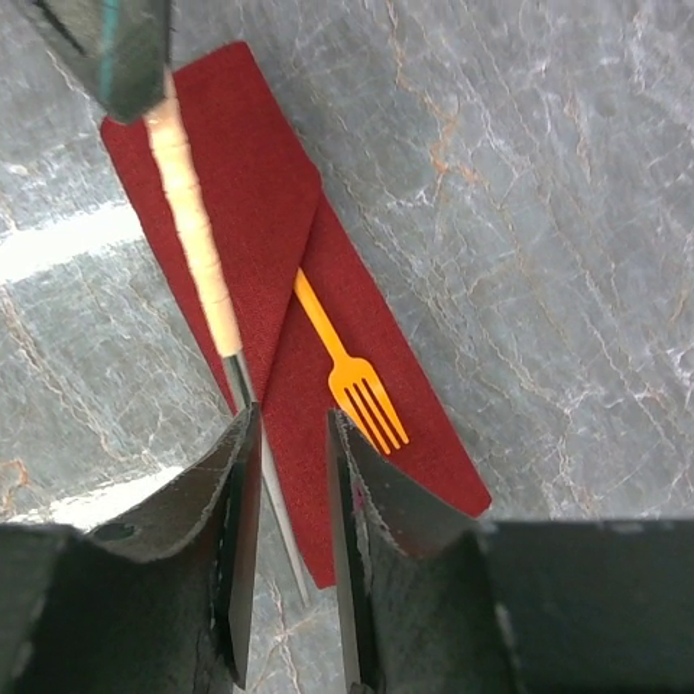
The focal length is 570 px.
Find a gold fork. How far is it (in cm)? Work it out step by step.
Position in the image: (356, 386)
Opposite edges: (297, 269), (389, 453)
Size in the image = √((389 - 297)² + (453 - 269)²) = 206 px
True size ≈ 9.6 cm
Distance from the camera = focal length · true size / size in the image = 570 · 9.6 / 206 = 26.6 cm
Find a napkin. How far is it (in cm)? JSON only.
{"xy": [272, 217], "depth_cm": 26.5}
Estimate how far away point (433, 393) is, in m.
0.278
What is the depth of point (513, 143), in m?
0.311
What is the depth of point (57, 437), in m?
0.285
